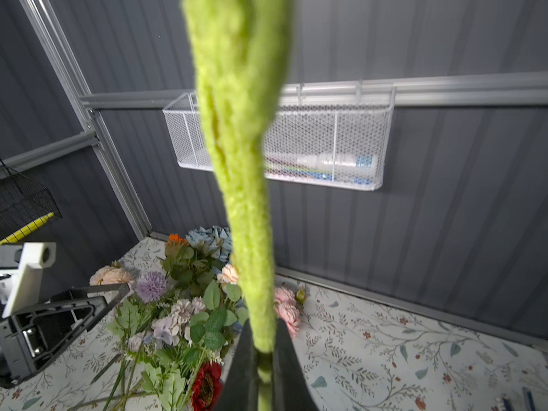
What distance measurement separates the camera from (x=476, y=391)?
16.88 inches

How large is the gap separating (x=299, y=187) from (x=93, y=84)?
2.115ft

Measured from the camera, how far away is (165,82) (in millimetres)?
534

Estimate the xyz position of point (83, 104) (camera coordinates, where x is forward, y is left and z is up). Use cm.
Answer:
(65.3, 56.2, 27.9)

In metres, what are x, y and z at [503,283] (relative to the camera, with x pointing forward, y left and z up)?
(0.474, -0.454, -0.143)

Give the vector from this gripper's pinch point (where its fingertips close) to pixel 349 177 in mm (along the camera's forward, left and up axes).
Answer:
(257, -117, 88)

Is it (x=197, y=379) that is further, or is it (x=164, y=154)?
(x=164, y=154)

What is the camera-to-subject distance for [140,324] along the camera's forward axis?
0.509m

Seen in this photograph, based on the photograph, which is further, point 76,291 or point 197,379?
point 197,379

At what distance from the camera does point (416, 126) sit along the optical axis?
388 mm

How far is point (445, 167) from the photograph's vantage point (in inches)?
15.96

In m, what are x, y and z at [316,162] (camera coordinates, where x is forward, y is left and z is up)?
(0.384, -0.070, 0.067)

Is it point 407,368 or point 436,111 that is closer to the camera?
point 436,111

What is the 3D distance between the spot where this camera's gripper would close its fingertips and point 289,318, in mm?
429

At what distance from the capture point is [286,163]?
0.403m

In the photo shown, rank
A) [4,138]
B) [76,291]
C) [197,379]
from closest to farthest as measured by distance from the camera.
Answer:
[76,291] < [197,379] < [4,138]

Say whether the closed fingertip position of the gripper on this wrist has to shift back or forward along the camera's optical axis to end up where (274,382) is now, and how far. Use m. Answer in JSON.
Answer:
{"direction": "back", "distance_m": 0.030}

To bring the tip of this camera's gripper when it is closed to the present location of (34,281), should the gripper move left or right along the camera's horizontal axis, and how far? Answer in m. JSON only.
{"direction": "left", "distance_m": 0.315}

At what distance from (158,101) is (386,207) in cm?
57.0

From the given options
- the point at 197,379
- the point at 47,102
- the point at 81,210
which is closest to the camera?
the point at 197,379

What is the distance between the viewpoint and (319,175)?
36.7cm

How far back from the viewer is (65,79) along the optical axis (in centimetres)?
61.3

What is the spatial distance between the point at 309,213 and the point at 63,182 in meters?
0.717

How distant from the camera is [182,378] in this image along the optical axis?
42.8cm

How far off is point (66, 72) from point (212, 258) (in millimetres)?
628

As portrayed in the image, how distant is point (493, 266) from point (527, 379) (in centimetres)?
18.5
